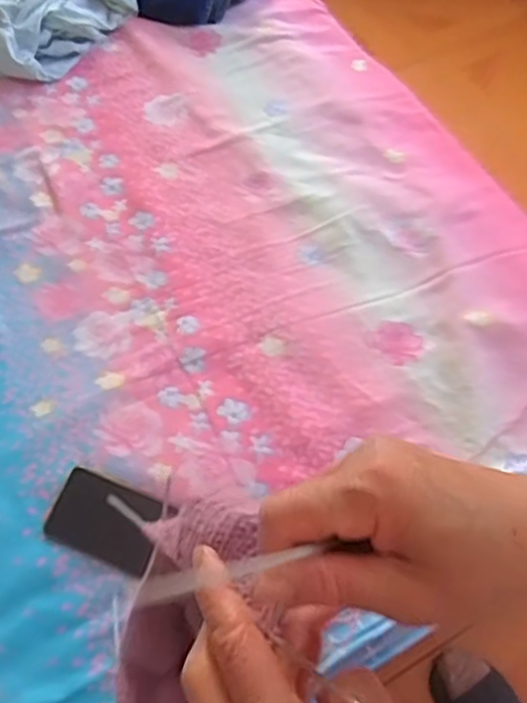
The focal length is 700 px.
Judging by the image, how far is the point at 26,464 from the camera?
31.34 inches

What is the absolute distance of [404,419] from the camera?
2.711ft

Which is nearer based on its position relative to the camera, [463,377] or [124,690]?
[124,690]

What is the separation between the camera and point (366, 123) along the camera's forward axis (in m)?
1.05

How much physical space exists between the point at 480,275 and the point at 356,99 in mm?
369

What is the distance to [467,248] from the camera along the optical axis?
0.91 metres

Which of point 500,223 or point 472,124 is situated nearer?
point 500,223

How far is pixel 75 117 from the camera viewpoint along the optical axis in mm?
1077

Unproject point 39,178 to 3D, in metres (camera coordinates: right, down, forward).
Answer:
(-0.327, -0.253, 1.020)

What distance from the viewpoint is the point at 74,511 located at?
77.4 centimetres

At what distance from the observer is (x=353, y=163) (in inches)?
39.15

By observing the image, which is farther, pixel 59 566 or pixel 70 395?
pixel 70 395

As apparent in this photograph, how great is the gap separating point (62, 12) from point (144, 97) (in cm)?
21.5

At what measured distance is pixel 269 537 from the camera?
0.872ft

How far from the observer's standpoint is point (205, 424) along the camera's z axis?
819mm

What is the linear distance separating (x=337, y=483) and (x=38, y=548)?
58.5 centimetres

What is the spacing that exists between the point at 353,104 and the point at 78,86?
1.469 ft

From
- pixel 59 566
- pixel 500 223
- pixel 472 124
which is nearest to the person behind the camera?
pixel 59 566

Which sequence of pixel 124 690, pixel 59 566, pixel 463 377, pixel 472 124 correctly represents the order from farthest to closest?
pixel 472 124 → pixel 463 377 → pixel 59 566 → pixel 124 690

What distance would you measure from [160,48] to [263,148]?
0.31 metres

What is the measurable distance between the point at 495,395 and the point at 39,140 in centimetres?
75.7

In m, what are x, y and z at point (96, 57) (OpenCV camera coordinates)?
(-0.280, -0.492, 1.147)

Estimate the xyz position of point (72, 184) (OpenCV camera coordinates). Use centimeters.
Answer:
(-27.8, -24.2, 101.2)
